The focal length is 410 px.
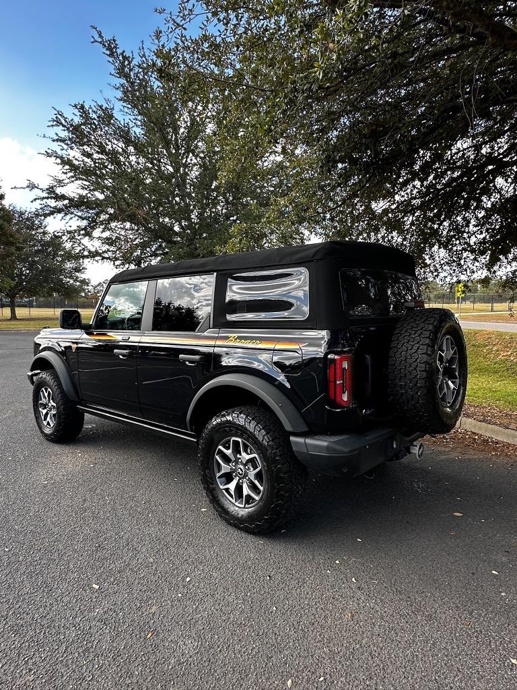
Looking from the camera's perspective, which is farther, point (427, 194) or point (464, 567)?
point (427, 194)

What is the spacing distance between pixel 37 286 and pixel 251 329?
36.9 m

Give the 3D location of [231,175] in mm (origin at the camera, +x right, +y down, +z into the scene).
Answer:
(-467, -2898, 7039)

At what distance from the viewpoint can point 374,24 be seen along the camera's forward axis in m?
4.36

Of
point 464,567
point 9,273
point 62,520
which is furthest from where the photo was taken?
point 9,273

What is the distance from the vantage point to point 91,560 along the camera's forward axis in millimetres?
2553

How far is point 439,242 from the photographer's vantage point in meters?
6.86

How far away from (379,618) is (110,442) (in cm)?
361

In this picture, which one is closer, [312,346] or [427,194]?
[312,346]

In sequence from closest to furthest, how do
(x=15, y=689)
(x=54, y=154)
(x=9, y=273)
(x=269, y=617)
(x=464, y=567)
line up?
(x=15, y=689), (x=269, y=617), (x=464, y=567), (x=54, y=154), (x=9, y=273)

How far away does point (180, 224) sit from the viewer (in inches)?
661

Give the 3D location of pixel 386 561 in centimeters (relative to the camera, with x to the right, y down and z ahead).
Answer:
(79, 134, 255)

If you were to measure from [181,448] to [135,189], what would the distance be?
13981 millimetres

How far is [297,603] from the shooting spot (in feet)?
7.22

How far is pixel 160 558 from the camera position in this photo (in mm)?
2586

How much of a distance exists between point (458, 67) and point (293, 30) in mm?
2246

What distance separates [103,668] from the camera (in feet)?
5.90

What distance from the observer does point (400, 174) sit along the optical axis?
6496 millimetres

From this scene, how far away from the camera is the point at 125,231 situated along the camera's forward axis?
1783 centimetres

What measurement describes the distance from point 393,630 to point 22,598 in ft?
6.39

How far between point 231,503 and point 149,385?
4.21ft

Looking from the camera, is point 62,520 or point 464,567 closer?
point 464,567

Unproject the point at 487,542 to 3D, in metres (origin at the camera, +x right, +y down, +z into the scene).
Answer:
(1.53, 1.31, 2.75)
